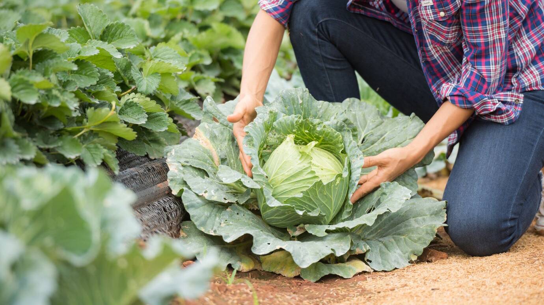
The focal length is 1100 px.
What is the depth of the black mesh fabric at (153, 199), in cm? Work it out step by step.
Edge pixels: (121, 149), (155, 235)
True size ~ 19.0 cm
Apparent size = sqrt((155 - 121)**2 + (235 - 149)**2) = 92 px
Depth = focal length * true size / apparent size = 1100 * 19.0 / 92 = 227.2 cm
